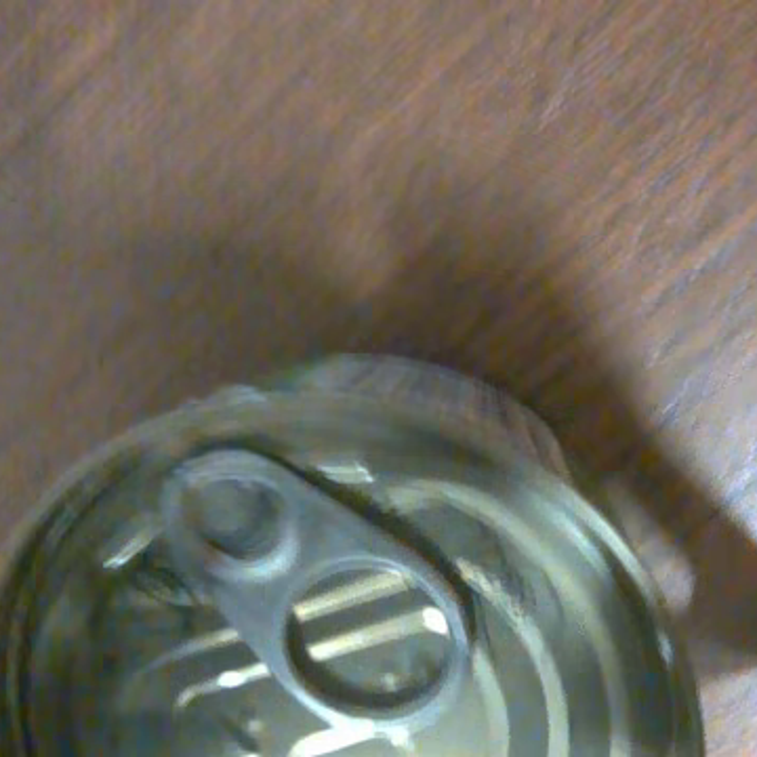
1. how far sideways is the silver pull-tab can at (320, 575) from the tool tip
1.2 centimetres to the left
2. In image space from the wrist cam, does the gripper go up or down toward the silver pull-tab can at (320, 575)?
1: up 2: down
1
